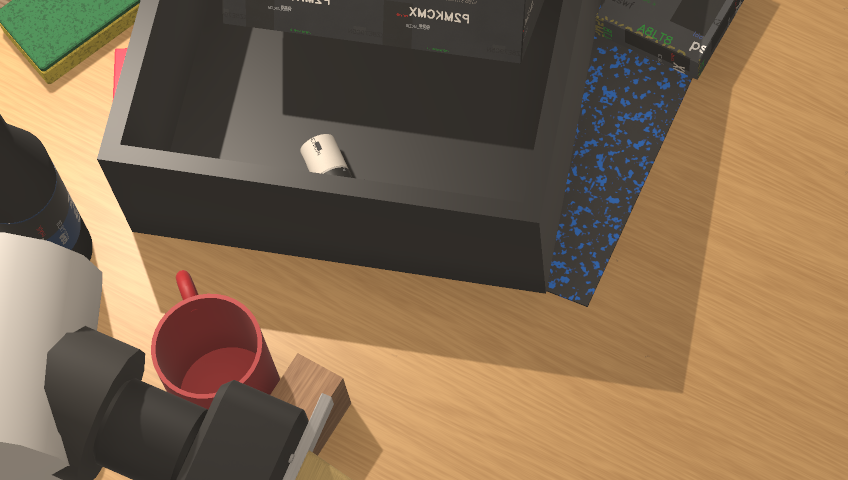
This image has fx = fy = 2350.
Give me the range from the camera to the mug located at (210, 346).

1.62 m

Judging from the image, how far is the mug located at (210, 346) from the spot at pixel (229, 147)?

0.16 m

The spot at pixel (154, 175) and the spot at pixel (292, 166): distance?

0.14 m

